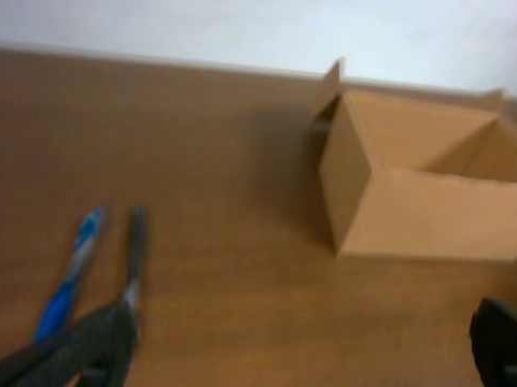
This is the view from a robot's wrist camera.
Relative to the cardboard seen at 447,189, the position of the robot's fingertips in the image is lower.
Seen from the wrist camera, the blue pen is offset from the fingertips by 16.1 cm to the left.
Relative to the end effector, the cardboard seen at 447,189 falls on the right.
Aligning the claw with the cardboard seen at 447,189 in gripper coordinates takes 11.3 cm to the right and 4.8 cm down.
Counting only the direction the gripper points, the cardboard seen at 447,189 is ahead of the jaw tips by 18.4 cm.
